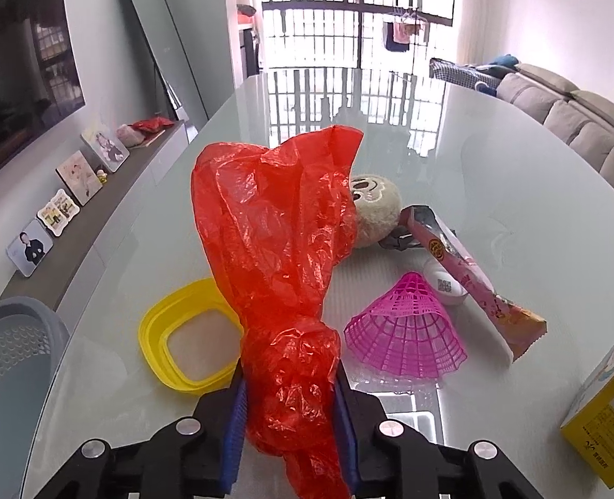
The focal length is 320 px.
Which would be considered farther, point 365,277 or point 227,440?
point 365,277

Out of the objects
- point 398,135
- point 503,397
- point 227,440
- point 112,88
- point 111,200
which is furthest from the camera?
point 112,88

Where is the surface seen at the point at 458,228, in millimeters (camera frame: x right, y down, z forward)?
(141, -22, 272)

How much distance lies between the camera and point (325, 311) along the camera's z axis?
201 millimetres

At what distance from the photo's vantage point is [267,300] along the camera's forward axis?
0.333ft

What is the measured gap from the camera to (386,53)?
3226mm

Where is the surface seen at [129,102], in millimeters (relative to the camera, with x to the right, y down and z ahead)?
(-972, -866, 1459)

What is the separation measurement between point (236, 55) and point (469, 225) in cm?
228.7

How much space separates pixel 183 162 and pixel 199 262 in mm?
199

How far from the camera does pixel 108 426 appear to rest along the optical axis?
0.444ft

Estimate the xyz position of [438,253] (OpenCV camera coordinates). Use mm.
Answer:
(86, 1, 195)

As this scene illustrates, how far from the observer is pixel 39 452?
0.111 metres

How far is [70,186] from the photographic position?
3.008ft

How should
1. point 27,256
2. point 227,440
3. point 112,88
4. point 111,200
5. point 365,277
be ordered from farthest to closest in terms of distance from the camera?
point 112,88, point 111,200, point 27,256, point 365,277, point 227,440

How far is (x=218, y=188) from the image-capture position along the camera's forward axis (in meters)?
0.107

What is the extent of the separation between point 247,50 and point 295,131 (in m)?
2.787

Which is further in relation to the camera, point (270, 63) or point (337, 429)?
point (270, 63)

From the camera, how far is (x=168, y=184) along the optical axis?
13.11 inches

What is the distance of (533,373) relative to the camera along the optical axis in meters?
0.162

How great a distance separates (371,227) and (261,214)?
0.373 feet

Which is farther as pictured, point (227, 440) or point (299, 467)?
point (299, 467)

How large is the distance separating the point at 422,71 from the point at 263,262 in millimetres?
3975

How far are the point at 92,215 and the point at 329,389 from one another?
3.737 feet
